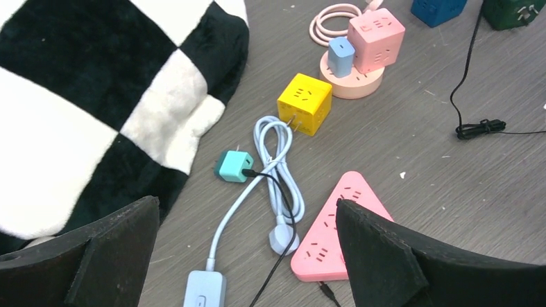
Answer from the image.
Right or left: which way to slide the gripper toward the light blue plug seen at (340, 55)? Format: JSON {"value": "right"}
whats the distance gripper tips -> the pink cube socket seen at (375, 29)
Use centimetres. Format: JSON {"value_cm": 38.8}
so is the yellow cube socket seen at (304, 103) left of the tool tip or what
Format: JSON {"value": false}
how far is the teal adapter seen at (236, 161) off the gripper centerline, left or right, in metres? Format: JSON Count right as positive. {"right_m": -0.019}
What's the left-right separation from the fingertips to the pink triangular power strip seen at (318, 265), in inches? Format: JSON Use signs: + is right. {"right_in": 3.1}
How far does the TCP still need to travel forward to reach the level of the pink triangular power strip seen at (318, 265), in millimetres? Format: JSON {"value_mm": 51}
